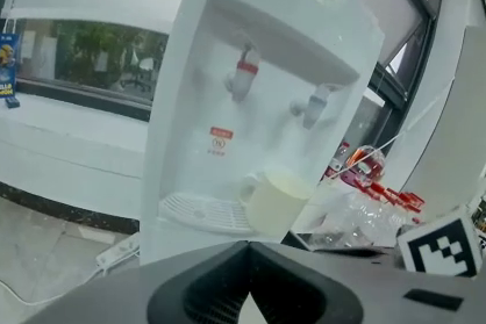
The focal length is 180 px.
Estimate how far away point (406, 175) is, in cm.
97.5
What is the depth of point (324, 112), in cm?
28.2
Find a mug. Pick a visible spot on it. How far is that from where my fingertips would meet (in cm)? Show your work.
Where the fingertips would meet: at (261, 236), depth ≈ 11.0 cm
Mug: at (274, 196), depth ≈ 24.4 cm
Forward = object depth − fingertip depth = 24.4 − 11.0 = 13.4 cm
Right of the fingertips ≈ 2.8 cm
Down from the fingertips ≈ 0.4 cm
Straight-line distance = √(forward² + right² + down²) = √(13.4² + 2.8² + 0.4²) = 13.7 cm
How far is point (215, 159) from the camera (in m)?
0.276
